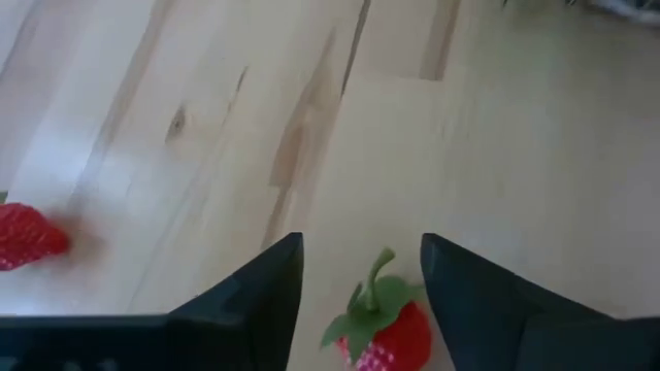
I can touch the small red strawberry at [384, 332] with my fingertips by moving 0.7 centimetres right, 2.9 centimetres down and 0.7 centimetres back.
